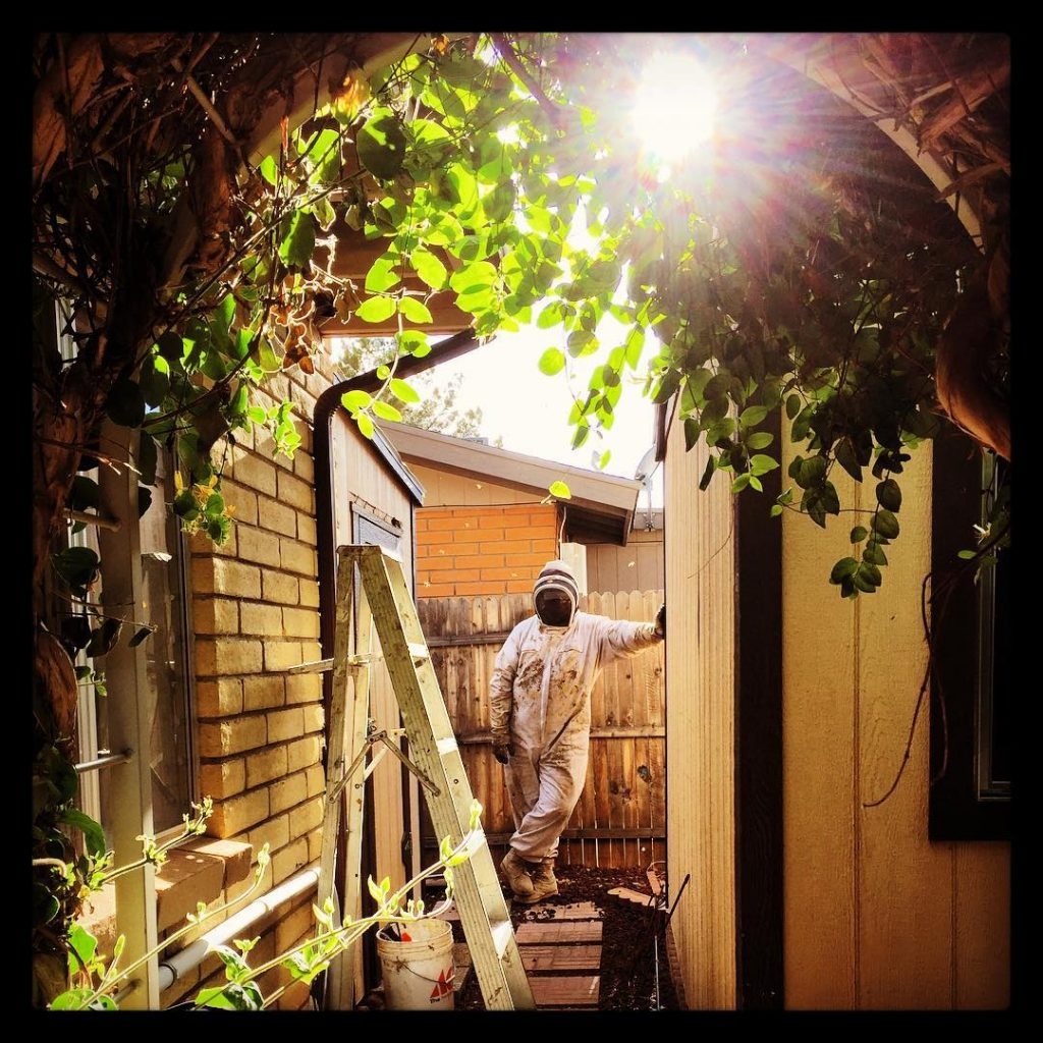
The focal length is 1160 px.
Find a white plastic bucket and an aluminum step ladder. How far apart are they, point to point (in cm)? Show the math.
White plastic bucket: at (419, 967), depth ≈ 448.9 cm
Aluminum step ladder: at (425, 758), depth ≈ 408.7 cm
Offset in the image plane ≈ 89.0 cm
Depth offset = 448.9 − 408.7 = 40.2 cm
Distance = √(offset in the image plane² + depth offset²) = √(89.0² + 40.2²) = 97.7 cm
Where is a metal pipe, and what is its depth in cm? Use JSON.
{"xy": [234, 927], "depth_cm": 368.7}
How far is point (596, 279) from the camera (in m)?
2.835
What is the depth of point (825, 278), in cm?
273.7
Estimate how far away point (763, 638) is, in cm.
363.7
